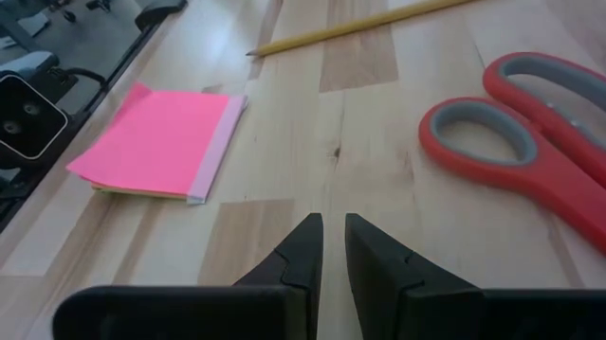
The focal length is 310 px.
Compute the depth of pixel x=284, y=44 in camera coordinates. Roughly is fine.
0.22 metres.

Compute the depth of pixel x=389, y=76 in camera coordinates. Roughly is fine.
0.18 metres.

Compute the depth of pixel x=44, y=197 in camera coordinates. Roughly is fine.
0.19 metres.

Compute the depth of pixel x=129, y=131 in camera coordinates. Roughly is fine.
0.18 metres.

